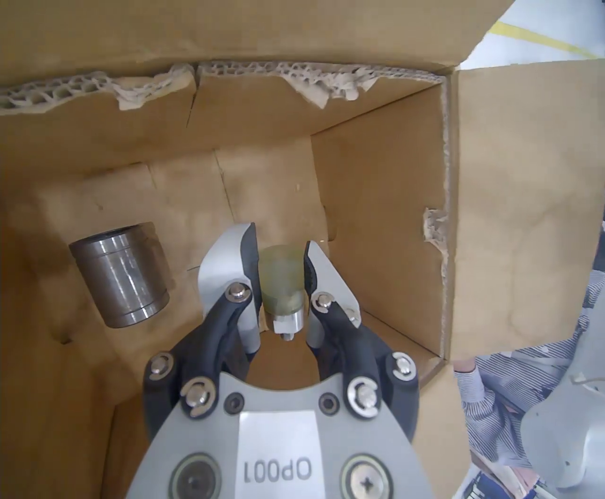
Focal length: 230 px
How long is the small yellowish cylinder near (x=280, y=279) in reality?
4.7 centimetres
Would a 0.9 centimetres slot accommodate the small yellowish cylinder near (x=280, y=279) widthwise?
no
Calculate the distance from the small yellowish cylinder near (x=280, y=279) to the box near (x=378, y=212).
14.3 centimetres
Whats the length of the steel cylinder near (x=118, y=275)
7.1 centimetres
